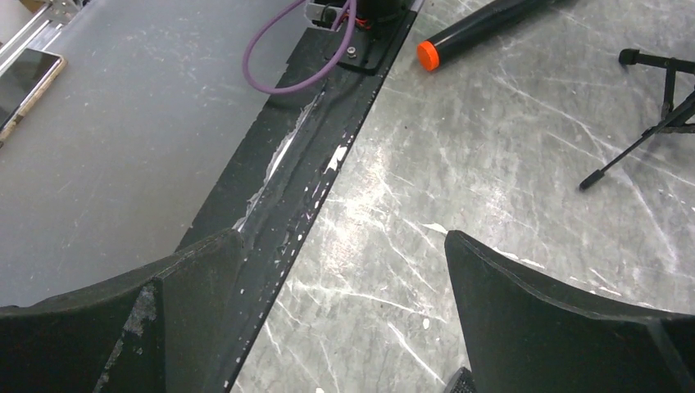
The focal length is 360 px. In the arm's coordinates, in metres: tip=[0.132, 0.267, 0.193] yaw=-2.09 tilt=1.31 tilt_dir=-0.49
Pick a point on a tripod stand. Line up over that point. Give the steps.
Tripod stand: pixel (672, 124)
Where the gripper would land: (372, 305)
Error right in the image ≈ 0.287 m
Error up in the image ≈ 0.153 m
Image right, in the arm's axes = (cos(yaw), sin(yaw)) = (cos(-2.09), sin(-2.09)) = (-0.496, -0.868)
Image up, in the arm's axes = (-sin(yaw), cos(yaw)) = (0.868, -0.496)
Move = error right × image right + error up × image up = 0.287 × (-0.496, -0.868) + 0.153 × (0.868, -0.496) = (-0.010, -0.325) m
Goal = tip + move = (0.132, 0.267) + (-0.010, -0.325) = (0.122, -0.058) m
Distance to move = √((-0.010)² + (-0.325)²) = 0.325 m
Already lined up (within 0.02 m)? 0.325 ≥ 0.02, so no
